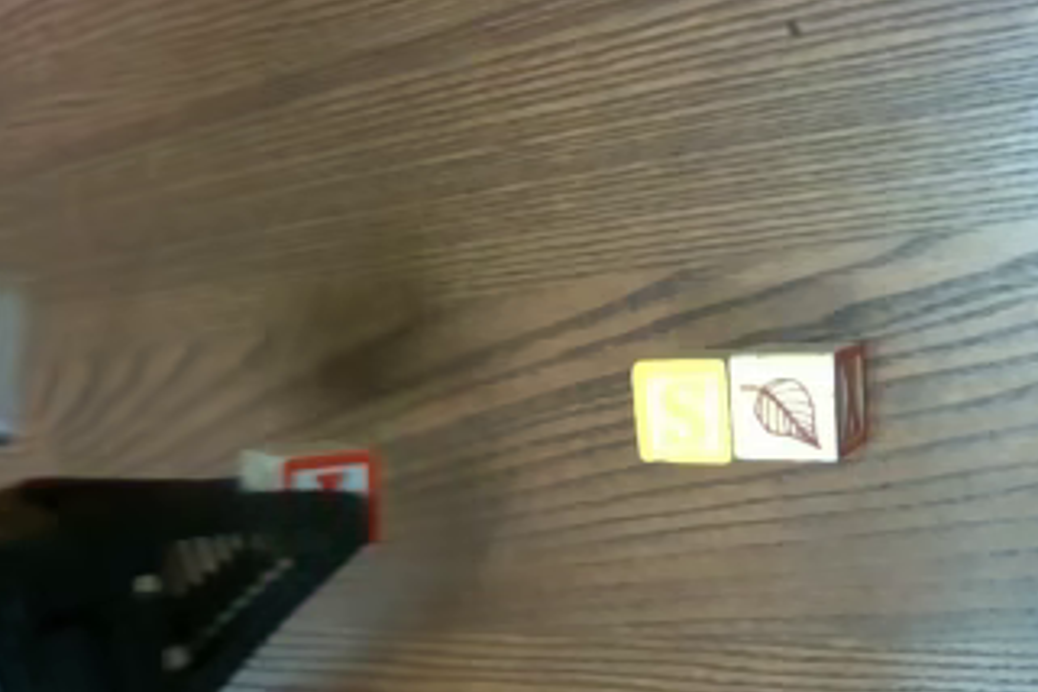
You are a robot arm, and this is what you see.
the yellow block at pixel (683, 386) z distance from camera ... 30cm.
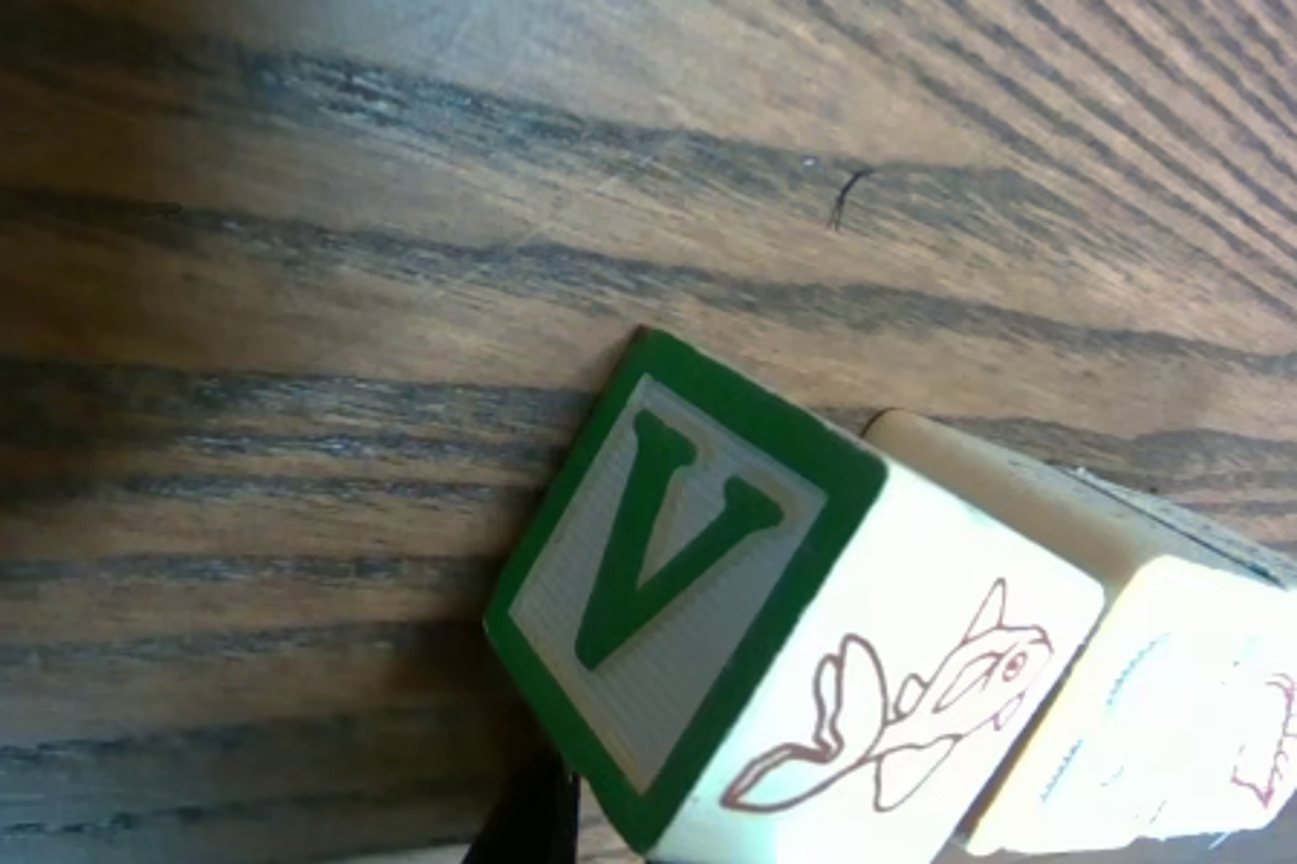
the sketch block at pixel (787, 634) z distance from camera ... 6cm.
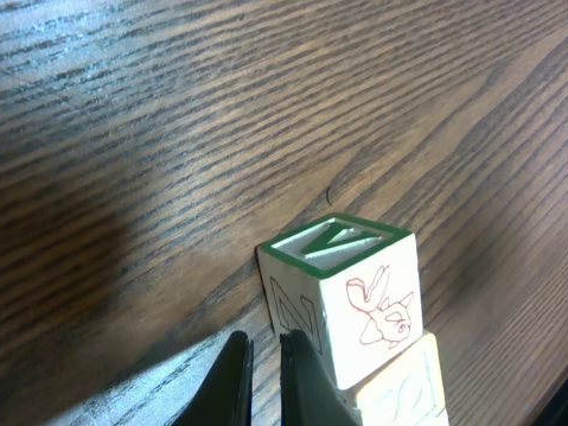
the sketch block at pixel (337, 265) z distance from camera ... 9cm.
